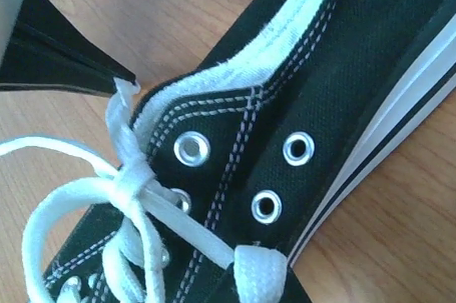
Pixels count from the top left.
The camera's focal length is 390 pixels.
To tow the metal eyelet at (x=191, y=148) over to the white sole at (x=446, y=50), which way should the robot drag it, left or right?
Right.
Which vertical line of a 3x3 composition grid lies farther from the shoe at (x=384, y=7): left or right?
Left.
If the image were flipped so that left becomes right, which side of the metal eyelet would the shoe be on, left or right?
Left.
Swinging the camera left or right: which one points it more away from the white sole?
Left.
